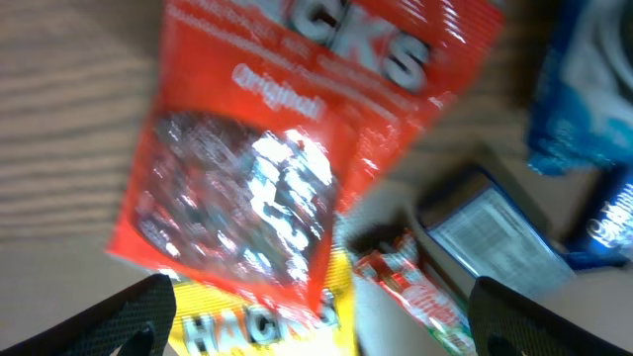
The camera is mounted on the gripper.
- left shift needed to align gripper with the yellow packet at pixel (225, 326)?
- yes
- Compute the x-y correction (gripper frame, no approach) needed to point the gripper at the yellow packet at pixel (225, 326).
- Go 5.3 cm to the left and 8.4 cm down.
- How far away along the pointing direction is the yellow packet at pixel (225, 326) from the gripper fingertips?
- 5.5 cm or so.
